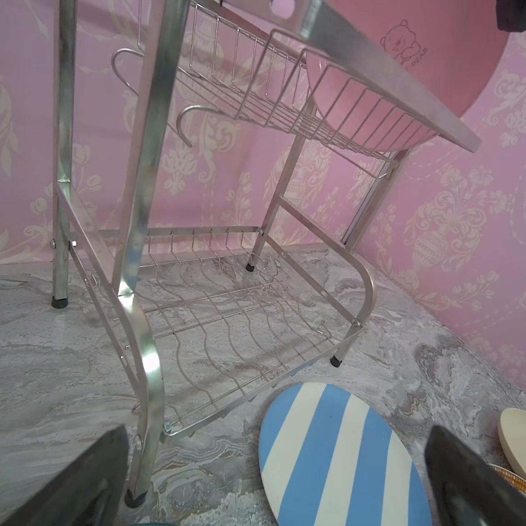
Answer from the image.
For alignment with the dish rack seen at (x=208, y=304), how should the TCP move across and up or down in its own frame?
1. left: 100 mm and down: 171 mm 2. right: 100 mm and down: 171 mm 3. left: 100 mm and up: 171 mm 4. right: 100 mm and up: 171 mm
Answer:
1
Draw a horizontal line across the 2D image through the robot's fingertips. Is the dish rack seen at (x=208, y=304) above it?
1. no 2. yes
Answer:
2
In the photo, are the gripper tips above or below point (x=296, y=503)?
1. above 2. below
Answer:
1
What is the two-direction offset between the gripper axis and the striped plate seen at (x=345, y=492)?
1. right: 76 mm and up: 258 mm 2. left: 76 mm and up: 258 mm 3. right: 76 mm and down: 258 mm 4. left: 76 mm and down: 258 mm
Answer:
3
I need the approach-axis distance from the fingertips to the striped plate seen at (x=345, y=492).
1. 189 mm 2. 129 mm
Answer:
2
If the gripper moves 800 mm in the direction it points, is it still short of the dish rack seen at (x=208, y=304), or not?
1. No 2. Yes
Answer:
1
